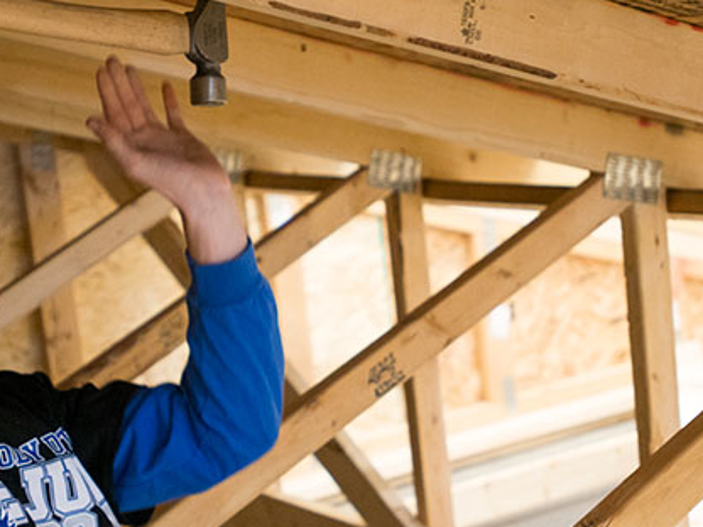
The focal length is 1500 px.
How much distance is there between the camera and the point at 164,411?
6.94ft

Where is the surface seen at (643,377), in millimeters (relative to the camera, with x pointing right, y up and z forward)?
(600, -239, 3223)

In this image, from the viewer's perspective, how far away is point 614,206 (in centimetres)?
320

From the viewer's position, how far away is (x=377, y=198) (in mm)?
3824

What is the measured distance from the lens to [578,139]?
3045 mm

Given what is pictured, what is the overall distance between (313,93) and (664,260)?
96 cm

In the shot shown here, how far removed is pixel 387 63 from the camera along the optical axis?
2706mm

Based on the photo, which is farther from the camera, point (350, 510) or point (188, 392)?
point (350, 510)

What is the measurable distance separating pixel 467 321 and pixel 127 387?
0.97 metres

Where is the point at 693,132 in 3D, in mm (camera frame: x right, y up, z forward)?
(699, 268, 3238)

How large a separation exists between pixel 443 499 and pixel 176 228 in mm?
1033

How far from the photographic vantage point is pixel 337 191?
373 centimetres

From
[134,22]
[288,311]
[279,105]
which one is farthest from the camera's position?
[288,311]

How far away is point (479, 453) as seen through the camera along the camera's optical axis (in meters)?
5.86

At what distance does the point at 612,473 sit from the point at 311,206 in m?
2.44

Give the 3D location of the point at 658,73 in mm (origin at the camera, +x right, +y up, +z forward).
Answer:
(416, 260, 2147)

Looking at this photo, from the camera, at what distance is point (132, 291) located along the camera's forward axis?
494 centimetres

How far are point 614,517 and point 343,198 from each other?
70.5 inches

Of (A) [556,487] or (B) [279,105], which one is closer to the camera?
(B) [279,105]

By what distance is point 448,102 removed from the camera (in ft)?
9.14

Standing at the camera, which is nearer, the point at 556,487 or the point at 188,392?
the point at 188,392

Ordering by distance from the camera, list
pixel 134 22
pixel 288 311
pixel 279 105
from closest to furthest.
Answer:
pixel 134 22 < pixel 279 105 < pixel 288 311

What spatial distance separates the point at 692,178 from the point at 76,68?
1.36 m
